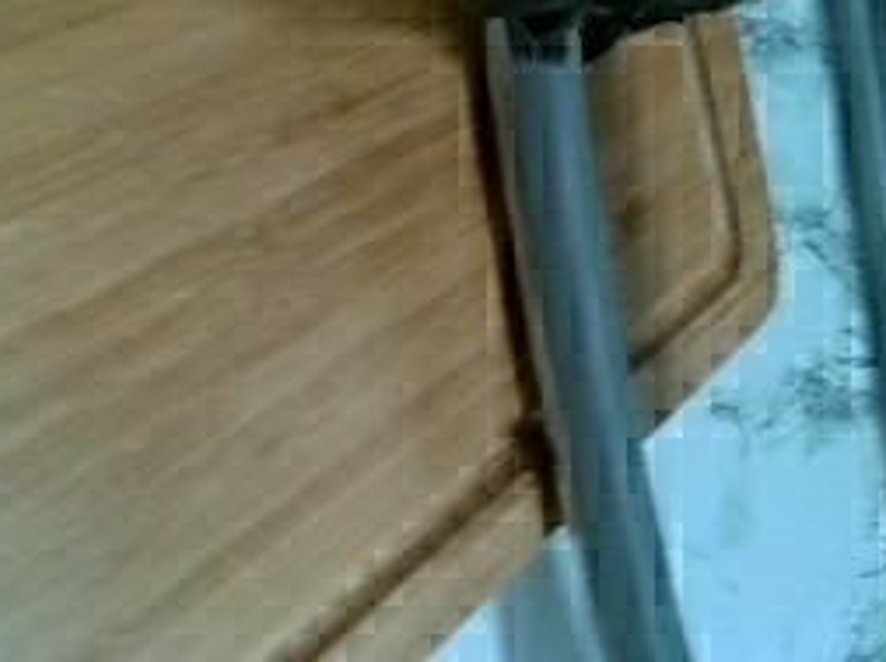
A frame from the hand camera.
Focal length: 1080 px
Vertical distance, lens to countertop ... 16.1 centimetres.
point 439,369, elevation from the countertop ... 1.8 centimetres.
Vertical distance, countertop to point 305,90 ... 1.8 centimetres.
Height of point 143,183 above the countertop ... 1.8 centimetres.
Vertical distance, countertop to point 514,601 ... 0.0 centimetres.
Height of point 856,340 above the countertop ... 0.0 centimetres.
